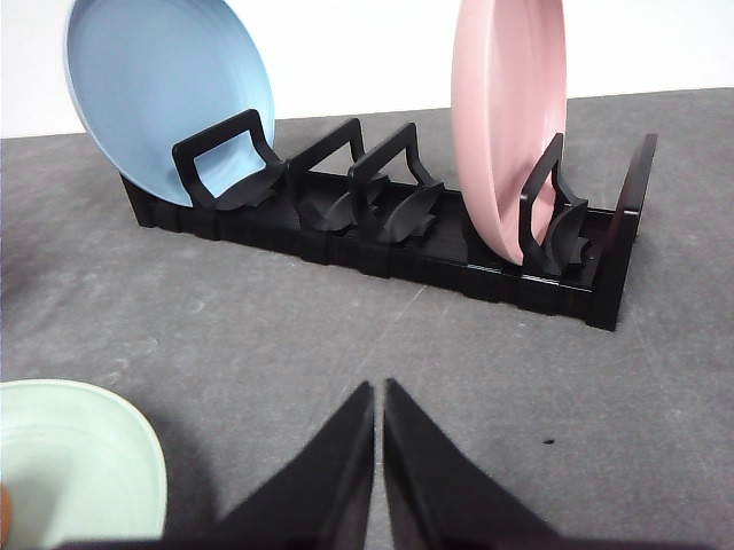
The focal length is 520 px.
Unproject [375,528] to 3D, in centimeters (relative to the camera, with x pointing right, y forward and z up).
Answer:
(-0.1, 22.0, -10.8)

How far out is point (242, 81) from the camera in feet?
1.671

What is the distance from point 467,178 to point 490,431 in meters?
0.129

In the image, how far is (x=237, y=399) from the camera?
11.29 inches

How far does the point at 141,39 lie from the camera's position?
430 millimetres

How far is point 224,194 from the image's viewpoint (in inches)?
18.06

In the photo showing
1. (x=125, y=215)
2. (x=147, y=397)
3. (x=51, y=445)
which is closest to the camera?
(x=51, y=445)

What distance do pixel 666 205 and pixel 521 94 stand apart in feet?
0.533

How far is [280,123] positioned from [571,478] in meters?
0.594

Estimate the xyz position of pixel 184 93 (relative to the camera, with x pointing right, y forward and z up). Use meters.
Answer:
(-0.172, 0.465, 0.161)

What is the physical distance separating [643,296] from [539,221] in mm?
86

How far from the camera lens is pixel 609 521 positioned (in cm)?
21.4

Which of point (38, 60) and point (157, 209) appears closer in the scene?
point (157, 209)

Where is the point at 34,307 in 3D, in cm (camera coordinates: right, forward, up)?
(-24.7, 37.6, -2.5)

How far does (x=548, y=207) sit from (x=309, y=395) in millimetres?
231

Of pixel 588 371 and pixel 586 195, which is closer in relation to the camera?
pixel 588 371

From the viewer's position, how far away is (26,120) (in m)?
0.736

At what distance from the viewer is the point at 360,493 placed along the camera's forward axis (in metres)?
0.090

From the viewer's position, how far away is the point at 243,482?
24.2 centimetres

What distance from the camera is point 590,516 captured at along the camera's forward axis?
0.709 ft

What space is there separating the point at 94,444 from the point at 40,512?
36 mm

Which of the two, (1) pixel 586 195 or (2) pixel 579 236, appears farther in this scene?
(1) pixel 586 195

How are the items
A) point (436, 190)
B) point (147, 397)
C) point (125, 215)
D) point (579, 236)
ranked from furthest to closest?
point (125, 215), point (436, 190), point (579, 236), point (147, 397)
